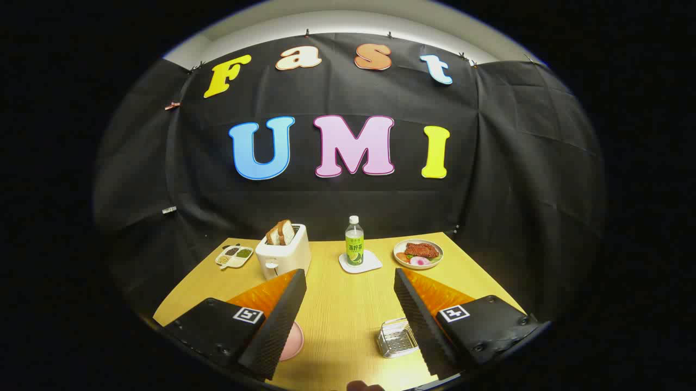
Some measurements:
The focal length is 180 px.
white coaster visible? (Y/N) Y
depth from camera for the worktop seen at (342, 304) Around 423mm.
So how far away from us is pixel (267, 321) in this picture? I'd say 64mm.
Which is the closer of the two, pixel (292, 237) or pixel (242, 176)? Pixel (292, 237), I think.
